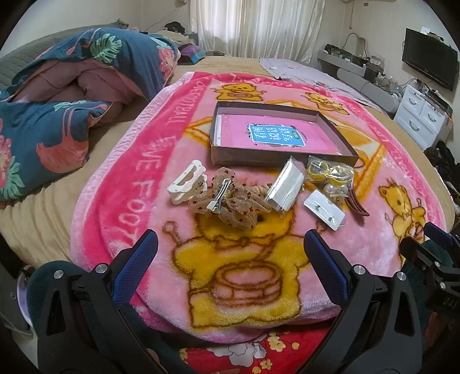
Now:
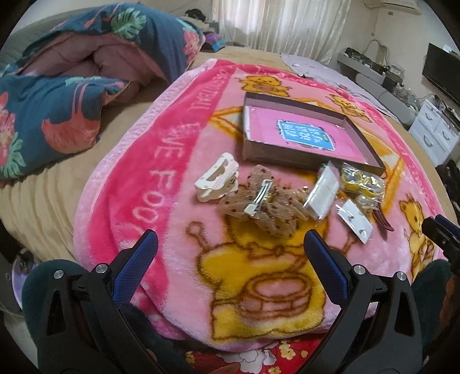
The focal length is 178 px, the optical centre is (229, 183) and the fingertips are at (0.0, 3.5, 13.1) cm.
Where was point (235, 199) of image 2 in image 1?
[202, 198]
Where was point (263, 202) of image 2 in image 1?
[223, 199]
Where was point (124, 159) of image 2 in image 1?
[110, 174]
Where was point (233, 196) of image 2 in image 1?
[199, 196]
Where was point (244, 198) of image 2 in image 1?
[208, 196]
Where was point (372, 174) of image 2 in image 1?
[341, 163]
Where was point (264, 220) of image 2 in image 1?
[224, 214]
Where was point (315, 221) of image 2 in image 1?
[279, 212]
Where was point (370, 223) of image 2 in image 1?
[342, 211]
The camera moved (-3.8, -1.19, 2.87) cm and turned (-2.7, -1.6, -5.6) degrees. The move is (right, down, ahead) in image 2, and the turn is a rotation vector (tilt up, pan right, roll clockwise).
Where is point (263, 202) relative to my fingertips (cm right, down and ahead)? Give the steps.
In image 1: (223, 199)
Lens distortion: small
Corrected for the turn = (223, 199) rotated by (2.7, 1.6, 5.6) degrees = (227, 190)
Shift in x = 227 − 263 = -36 px
Pixels from centre = 227 − 229 = -2 px
Depth = (focal length × move right − pixels from centre × move ahead) / shift = (178 × (-3.8) − (-2) × 2.87) / (-36) = (-676.4 − (-5.74)) / (-36) = -670.66 / (-36) = 18.6 cm
Right of the camera = (x − centre x) × depth / focal length = (263 − 229) × 18.6 / 178 = 3.6 cm
Down from the camera = (y − centre y) × depth / focal length = (202 − 183) × 18.6 / 178 = 2.0 cm
From the fingertips = (right, down, depth) − fingertips = (3.6, 2.0, 18.6) − (0.0, 3.5, 13.1) = (3.6, -1.5, 5.5) cm
Would the fingertips close on that exact spot? no
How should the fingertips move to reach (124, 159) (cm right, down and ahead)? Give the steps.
In image 1: (110, 174)
Lens distortion: too large to triangulate
Estimated depth ≈ 25.1 cm
Right of the camera ≈ -17.1 cm
Down from the camera ≈ -3.9 cm
From the fingertips = (right, down, depth) − fingertips = (-17.1, -3.9, 25.1) − (0.0, 3.5, 13.1) = (-17.1, -7.4, 12.0) cm
Would the fingertips close on that exact spot? no
